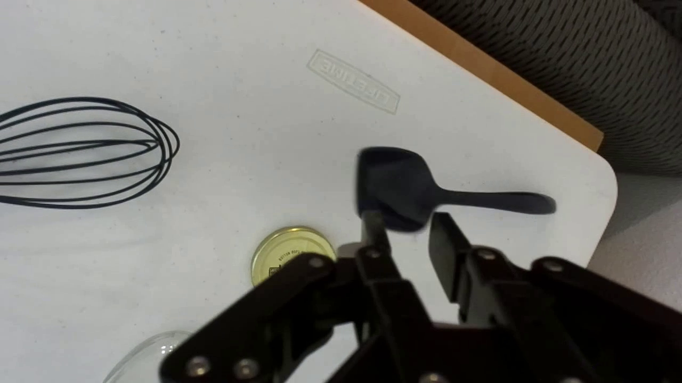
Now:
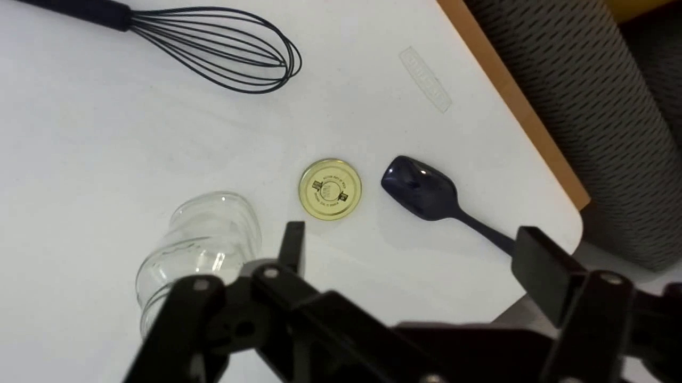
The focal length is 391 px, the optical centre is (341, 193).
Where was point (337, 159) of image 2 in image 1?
[287, 227]
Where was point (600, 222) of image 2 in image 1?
[617, 149]
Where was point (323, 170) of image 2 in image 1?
[275, 249]
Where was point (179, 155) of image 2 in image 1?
[76, 316]
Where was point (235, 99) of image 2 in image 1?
[116, 214]
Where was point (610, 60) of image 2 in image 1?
out of view
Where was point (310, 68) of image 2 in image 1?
[199, 131]
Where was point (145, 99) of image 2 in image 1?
out of view
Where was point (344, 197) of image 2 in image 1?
hidden
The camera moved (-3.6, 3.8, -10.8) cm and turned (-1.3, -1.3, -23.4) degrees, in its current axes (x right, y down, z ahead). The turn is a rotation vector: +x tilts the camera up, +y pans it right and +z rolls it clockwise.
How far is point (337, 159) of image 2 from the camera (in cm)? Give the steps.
Match in image 1: (287, 227)
Lens distortion: small
Corrected for the turn = (287, 227) rotated by (1.3, 1.3, 23.4) degrees = (289, 196)
Parallax in x = 289 - 337 = -48 px
Pixels from centre = 289 - 341 = -52 px
Depth = (focal length * move right - pixels from centre * move ahead) / parallax = (391 * (-3.6) - (-52) * (-10.8)) / (-48) = (-1407.6 - 561.6) / (-48) = -1969.2 / (-48) = 41.0 cm
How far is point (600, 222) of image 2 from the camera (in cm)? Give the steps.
Match in image 1: (617, 149)
Lens distortion: small
Corrected for the turn = (617, 149) rotated by (1.3, 1.3, 23.4) degrees = (627, 256)
Parallax in y = 256 - 222 = 34 px
Pixels from centre = 256 - 193 = 63 px
Depth = (focal length * move down - pixels from centre * move ahead) / parallax = (391 * 3.8 - 63 * (-10.8)) / 34 = (1485.8 - (-680.4)) / 34 = 2166.2 / 34 = 63.7 cm
